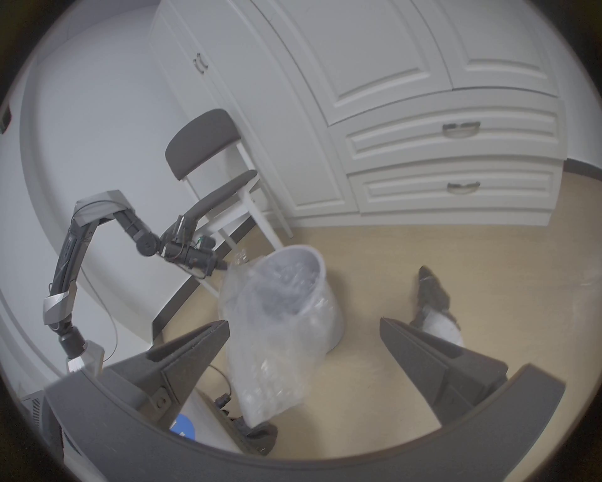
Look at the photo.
1. Guess how far the spot at (291, 297) is from the lens.
378 mm
2. Please report the distance between the lens and the spot at (390, 237).
595 mm
3. How far apart, point to point, are the spot at (327, 372) and the spot at (291, 297)?
220 mm
